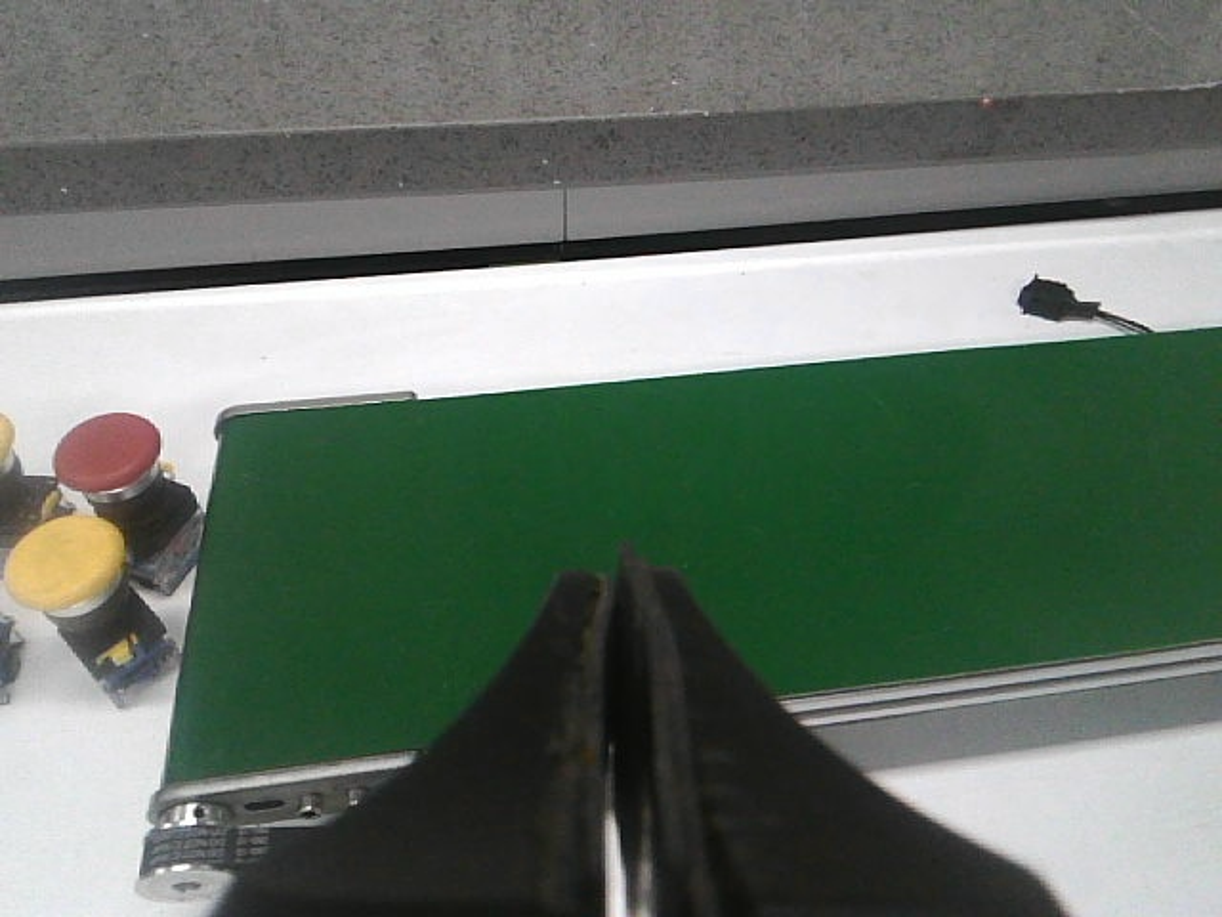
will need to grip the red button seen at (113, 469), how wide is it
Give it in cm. Best guess: 3.7 cm.
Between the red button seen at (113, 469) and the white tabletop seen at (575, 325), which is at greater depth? Farther: the white tabletop
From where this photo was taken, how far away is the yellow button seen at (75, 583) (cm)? The depth is 31.9 cm.
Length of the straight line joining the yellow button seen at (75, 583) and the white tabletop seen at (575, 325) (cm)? 28.2 cm or so.
